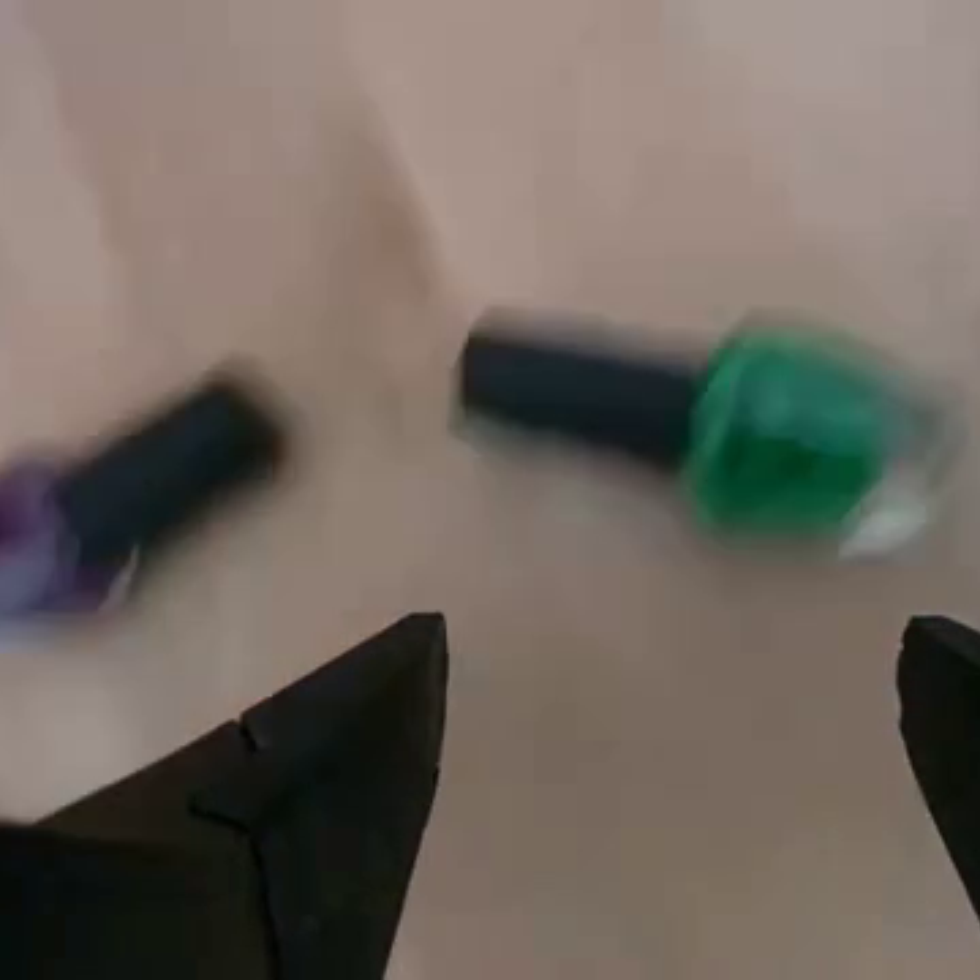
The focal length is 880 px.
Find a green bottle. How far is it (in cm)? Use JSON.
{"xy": [798, 431], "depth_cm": 9.9}
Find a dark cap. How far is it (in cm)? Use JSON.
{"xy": [581, 393], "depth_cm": 10.6}
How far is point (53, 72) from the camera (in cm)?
13.9
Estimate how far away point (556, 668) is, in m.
0.117
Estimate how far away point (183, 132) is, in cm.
13.3
